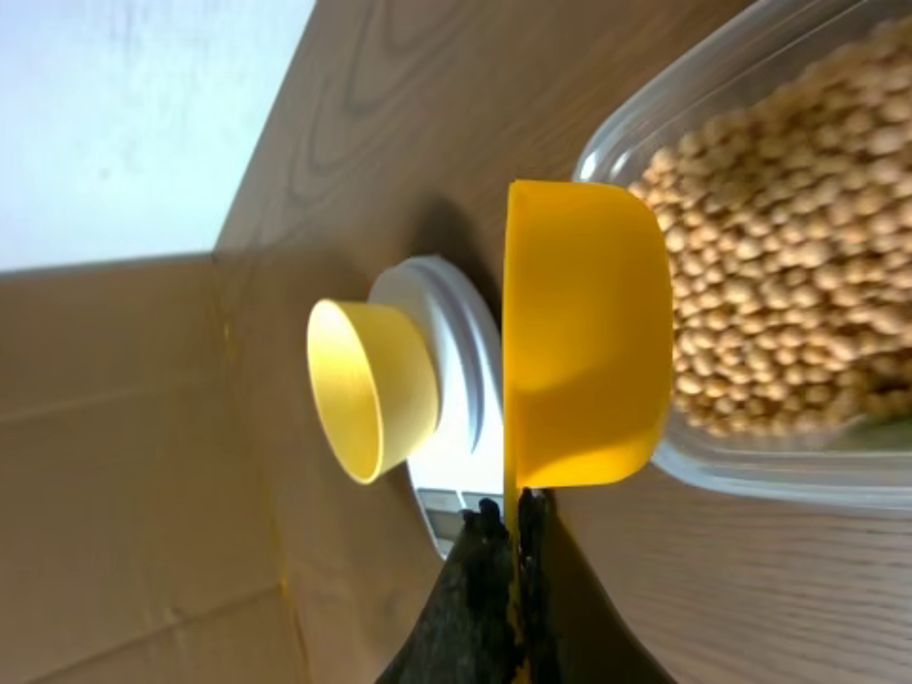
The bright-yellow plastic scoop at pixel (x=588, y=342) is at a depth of 0.11m.
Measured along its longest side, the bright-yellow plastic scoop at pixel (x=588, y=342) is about 0.06m.
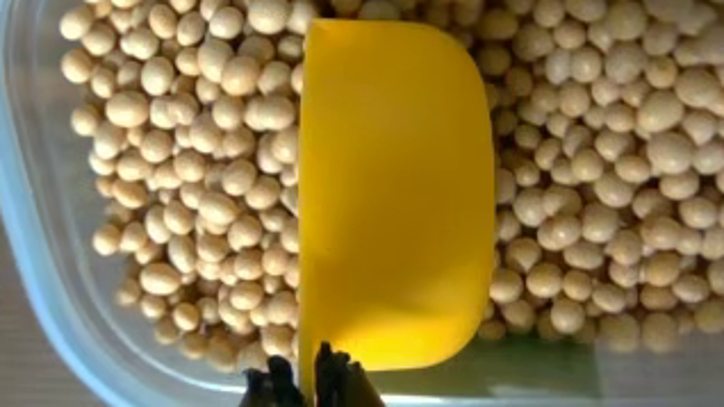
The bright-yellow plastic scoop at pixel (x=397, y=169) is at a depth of 0.11m.
